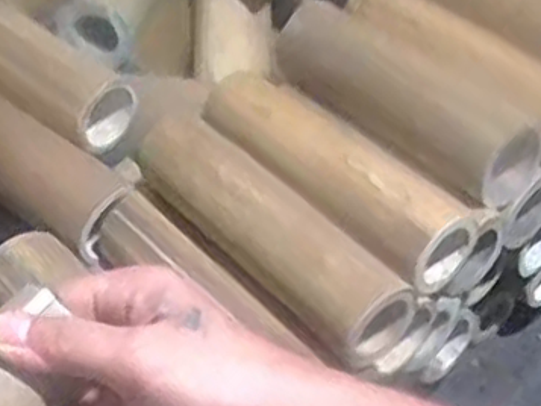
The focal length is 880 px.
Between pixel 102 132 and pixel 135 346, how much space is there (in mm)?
286

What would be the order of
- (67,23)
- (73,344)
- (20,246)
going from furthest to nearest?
(67,23) → (20,246) → (73,344)

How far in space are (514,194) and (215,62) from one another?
243mm

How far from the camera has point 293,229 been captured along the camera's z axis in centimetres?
44.4

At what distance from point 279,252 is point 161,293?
102mm

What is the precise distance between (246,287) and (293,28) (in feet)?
0.61

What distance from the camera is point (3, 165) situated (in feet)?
1.77

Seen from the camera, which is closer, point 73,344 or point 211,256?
point 73,344

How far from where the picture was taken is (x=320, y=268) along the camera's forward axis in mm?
427

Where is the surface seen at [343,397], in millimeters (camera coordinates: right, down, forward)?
(29, 77, 341)

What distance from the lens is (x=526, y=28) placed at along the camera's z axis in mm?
543

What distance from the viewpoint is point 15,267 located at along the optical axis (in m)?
0.48

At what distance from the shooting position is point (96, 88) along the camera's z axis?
1.750 ft

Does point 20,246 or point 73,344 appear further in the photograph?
point 20,246

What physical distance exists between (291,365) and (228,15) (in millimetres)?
367

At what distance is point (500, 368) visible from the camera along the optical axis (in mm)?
658

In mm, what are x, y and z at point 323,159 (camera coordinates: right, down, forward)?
(29, -23, 486)

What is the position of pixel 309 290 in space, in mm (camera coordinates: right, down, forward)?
(19, 43, 431)

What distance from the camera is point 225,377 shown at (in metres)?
0.33

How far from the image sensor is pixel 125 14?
0.60 meters

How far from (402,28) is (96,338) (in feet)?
1.03

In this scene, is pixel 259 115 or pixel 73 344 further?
pixel 259 115

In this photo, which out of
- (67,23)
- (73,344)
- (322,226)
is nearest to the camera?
(73,344)
